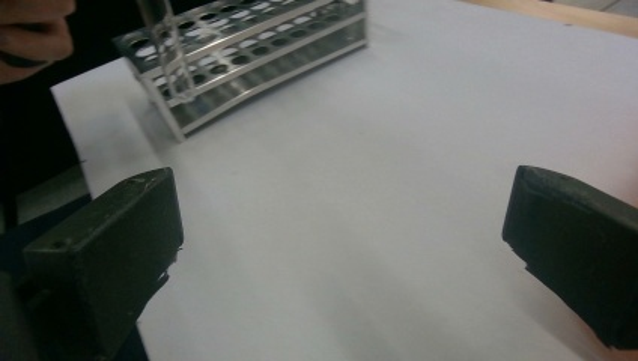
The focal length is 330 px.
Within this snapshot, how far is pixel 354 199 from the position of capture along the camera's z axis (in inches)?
9.31

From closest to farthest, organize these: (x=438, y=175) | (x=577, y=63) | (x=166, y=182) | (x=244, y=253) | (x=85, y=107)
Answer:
(x=166, y=182) → (x=244, y=253) → (x=438, y=175) → (x=577, y=63) → (x=85, y=107)

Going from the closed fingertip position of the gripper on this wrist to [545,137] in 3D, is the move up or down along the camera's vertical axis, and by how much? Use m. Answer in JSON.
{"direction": "up", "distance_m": 0.040}

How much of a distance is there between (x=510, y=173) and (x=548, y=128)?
6.3cm

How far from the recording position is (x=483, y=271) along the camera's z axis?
18.7cm

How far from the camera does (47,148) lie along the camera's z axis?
44.79 inches

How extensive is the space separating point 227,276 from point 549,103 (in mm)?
294

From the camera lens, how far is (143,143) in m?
0.32

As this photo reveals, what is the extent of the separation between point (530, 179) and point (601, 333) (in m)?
0.03

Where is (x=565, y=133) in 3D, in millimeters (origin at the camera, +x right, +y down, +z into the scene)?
(191, -37, 251)

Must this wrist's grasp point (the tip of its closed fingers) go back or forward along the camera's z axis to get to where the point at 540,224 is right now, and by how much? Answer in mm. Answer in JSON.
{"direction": "back", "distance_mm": 37}

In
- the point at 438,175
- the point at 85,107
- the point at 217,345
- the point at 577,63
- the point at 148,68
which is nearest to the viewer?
the point at 217,345

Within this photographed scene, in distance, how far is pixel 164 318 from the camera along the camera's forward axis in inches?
7.67

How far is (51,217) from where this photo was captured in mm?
326

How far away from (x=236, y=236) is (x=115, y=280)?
0.17 metres

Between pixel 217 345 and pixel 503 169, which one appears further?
pixel 503 169

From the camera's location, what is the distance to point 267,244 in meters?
0.22

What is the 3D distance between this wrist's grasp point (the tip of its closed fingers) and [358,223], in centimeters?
11.3

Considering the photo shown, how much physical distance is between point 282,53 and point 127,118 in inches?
7.26

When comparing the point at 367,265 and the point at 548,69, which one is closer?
the point at 367,265

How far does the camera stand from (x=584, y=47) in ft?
1.07

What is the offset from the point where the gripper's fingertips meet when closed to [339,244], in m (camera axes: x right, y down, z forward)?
(0.005, 0.035, 0.100)

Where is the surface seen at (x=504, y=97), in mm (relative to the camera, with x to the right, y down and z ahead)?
(167, -75, 292)

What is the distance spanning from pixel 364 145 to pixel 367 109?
0.05 metres

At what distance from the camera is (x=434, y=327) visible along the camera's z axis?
0.561 feet

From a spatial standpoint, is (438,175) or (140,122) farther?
(140,122)

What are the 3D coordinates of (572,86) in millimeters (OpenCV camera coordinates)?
(226, -83, 288)
